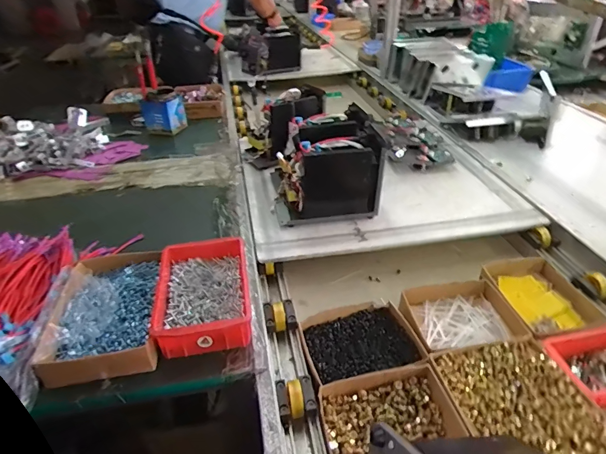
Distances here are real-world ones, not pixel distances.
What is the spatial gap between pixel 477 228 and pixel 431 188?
0.583 feet

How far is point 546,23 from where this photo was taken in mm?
1722

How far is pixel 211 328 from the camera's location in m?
0.545

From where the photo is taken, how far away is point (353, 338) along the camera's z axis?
66.3 centimetres

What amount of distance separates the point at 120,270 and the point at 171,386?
0.778 feet

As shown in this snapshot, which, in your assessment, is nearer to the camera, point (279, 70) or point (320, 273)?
point (320, 273)

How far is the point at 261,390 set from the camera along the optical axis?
522mm

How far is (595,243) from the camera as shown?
771mm

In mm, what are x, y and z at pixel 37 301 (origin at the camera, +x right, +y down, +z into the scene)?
(-403, 114, 622)

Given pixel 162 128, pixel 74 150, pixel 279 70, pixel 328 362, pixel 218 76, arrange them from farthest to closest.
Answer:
pixel 279 70, pixel 218 76, pixel 162 128, pixel 74 150, pixel 328 362

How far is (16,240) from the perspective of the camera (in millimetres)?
746

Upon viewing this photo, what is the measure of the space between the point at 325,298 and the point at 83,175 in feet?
2.385

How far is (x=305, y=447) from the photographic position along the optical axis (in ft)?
1.741

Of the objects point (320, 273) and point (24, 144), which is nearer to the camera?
point (320, 273)

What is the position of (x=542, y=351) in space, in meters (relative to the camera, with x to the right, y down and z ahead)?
(0.348, 0.181, 0.594)

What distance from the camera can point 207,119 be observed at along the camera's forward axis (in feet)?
4.674

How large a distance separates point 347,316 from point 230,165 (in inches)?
20.89

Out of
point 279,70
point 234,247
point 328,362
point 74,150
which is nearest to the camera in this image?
point 328,362

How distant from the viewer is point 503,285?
2.489 ft

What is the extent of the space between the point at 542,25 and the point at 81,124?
1829 millimetres

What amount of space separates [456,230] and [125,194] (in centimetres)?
75.9

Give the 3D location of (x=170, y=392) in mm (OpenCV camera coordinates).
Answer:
(-178, 222, 550)

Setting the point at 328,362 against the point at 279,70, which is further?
the point at 279,70
